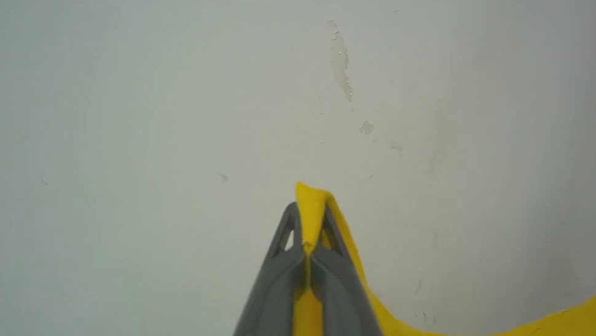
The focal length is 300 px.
The estimated depth of the spot at column 448, row 128 from the camera is 393 mm.
Looking through the camera, the spot at column 175, row 196 is about 359 mm away.
Relative to the spot at column 75, row 177, the spot at column 437, row 287 is further back by 78 mm.
The distance separating the spot at column 448, row 128 and the spot at column 251, row 173 is roughly 265 mm.
The distance of the spot at column 507, row 156 from the spot at column 175, row 196 is about 450 mm.
The distance of the spot at column 437, row 287 from the spot at column 75, row 177 is about 490 mm.
The depth of the spot at column 174, row 332 is 382 mm.
